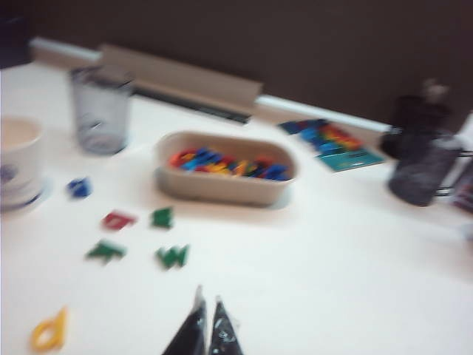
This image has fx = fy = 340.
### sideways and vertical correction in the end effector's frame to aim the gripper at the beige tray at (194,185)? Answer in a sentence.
To line the gripper up with the beige tray at (194,185) in its own frame, it should move 5.3 centimeters to the left and 14.1 centimeters down.

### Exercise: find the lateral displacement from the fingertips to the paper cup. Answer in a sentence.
Measured left/right from the fingertips, the paper cup sits 20.8 centimeters to the left.

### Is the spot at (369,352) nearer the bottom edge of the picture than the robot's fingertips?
Yes.

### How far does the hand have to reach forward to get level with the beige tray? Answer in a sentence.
Along the gripper's pointing direction, the beige tray lies ahead of the fingertips by 27.9 centimeters.

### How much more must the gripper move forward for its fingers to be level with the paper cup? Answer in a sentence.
The fingertips would come level with the paper cup after a forward move of 22.2 centimeters.

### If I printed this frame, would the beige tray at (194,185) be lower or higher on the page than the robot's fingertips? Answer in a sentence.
In the frame, the beige tray at (194,185) appears higher than the robot's fingertips.

